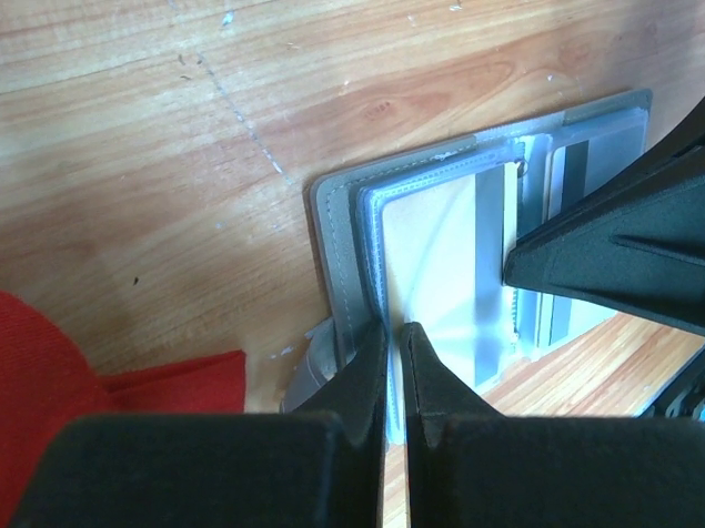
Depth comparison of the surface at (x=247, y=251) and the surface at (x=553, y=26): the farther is the surface at (x=553, y=26).
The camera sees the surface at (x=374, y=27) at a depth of 4.7 inches.
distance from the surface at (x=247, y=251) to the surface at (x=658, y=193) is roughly 4.7 inches
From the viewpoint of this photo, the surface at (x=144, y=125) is 4.0 inches away.
